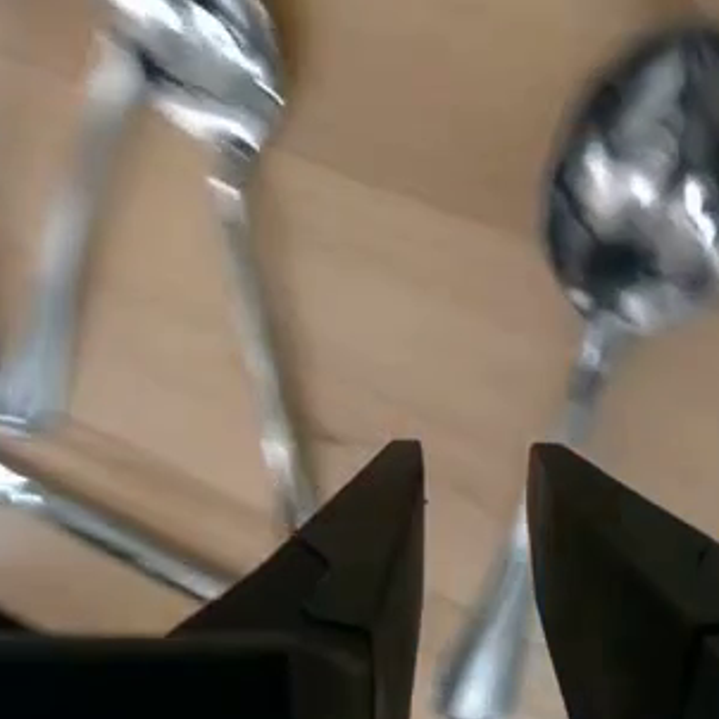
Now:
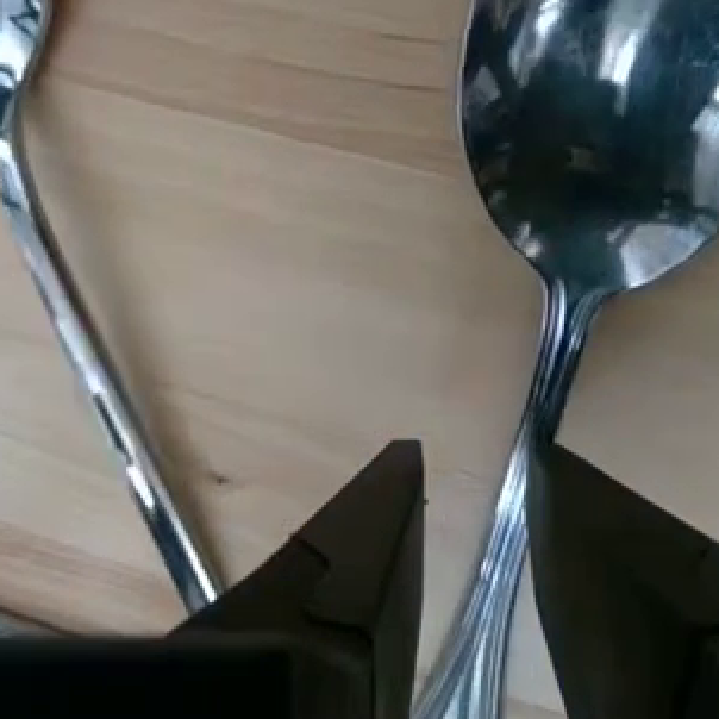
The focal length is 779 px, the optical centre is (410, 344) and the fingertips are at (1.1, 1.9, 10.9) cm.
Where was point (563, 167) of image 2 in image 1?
[601, 249]
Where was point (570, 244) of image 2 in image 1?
[602, 296]
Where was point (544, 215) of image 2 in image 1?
[586, 277]
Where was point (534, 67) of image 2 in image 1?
[587, 191]
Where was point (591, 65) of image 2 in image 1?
[623, 191]
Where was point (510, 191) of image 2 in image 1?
[566, 259]
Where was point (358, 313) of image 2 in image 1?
[456, 329]
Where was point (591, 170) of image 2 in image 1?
[618, 251]
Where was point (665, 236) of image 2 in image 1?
[667, 296]
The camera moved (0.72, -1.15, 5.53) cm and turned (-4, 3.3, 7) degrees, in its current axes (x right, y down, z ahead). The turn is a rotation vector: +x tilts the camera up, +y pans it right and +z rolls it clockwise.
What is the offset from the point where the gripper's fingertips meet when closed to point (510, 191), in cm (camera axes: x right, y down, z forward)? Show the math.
In image 1: (566, 259)
Lens distortion: small
Without the rotation = (566, 259) rotated by (4, -3.3, -7) degrees = (507, 189)
Parallax in x = 507 - 510 = -3 px, too small to triangulate
Depth: about 10.0 cm
Right of the camera = (x - centre x) * depth / focal length = (510 - 410) * 10.0 / 779 = 1.3 cm
Down from the camera = (y - centre y) * depth / focal length = (191 - 344) * 10.0 / 779 = -2.0 cm
From the fingertips = (right, down, depth) - fingertips = (1.3, -2.0, 10.0) - (1.1, 1.9, 10.9) = (0.2, -3.9, -0.9) cm
Would the fingertips close on that exact spot? no
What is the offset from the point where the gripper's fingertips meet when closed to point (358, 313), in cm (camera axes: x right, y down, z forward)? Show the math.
In image 1: (456, 329)
Lens distortion: small
Without the rotation = (456, 329) rotated by (4, -3.3, -7) degrees = (406, 272)
Parallax in x = 406 - 358 = 48 px
Pixels from centre = 406 - 410 = -4 px
Depth = (focal length * move right - pixels from centre * move ahead) / parallax = (779 * 0.72 - (-4) * 5.53) / 48 = (560.88 - (-22.12)) / 48 = 583 / 48 = 12.1 cm
Right of the camera = (x - centre x) * depth / focal length = (358 - 410) * 12.1 / 779 = -0.8 cm
Down from the camera = (y - centre y) * depth / focal length = (313 - 344) * 12.1 / 779 = -0.5 cm
From the fingertips = (right, down, depth) - fingertips = (-0.8, -0.5, 12.1) - (1.1, 1.9, 10.9) = (-1.9, -2.4, 1.2) cm
Would the fingertips close on that exact spot? no
